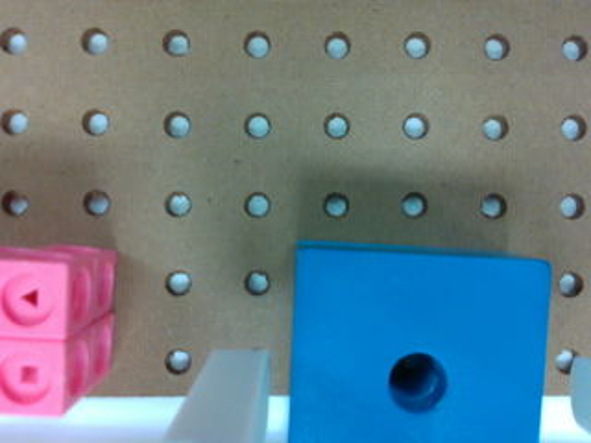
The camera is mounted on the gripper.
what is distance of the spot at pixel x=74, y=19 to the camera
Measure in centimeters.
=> 17.5 cm.
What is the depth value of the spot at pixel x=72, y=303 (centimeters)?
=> 14.4 cm.
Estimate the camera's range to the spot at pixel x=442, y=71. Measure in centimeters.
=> 17.8 cm.
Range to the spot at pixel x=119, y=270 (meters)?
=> 0.177 m.
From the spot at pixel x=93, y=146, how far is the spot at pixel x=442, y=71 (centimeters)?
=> 11.1 cm.
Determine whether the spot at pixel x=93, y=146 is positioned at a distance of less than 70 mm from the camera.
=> No.
